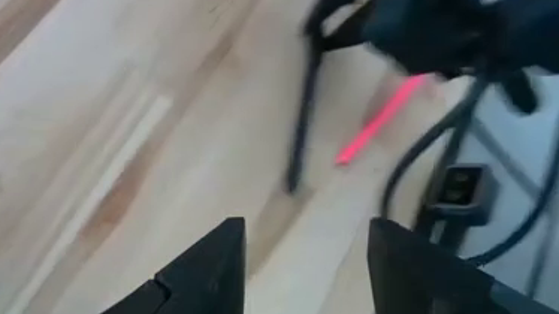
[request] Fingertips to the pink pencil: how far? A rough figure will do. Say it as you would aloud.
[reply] Thirteen inches.
